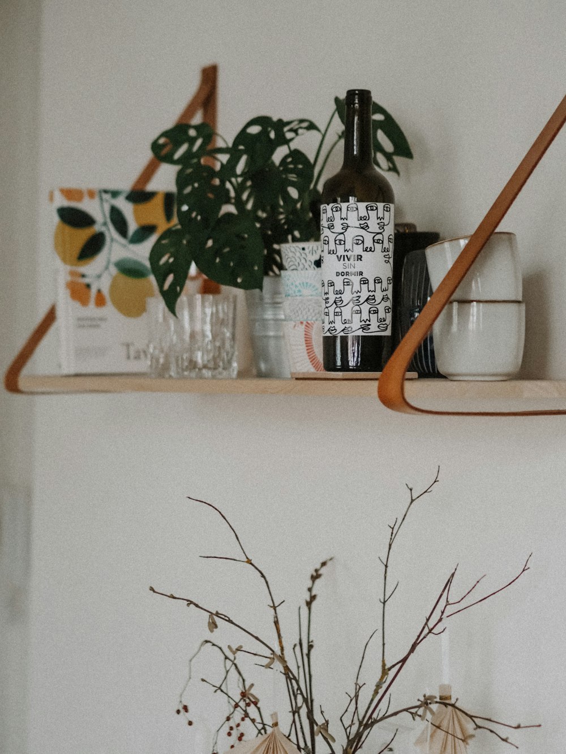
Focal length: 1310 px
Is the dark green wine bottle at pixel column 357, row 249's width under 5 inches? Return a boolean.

true

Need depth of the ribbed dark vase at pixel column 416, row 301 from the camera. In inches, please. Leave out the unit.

51.5

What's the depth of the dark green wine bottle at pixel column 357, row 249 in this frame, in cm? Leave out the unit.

129.7

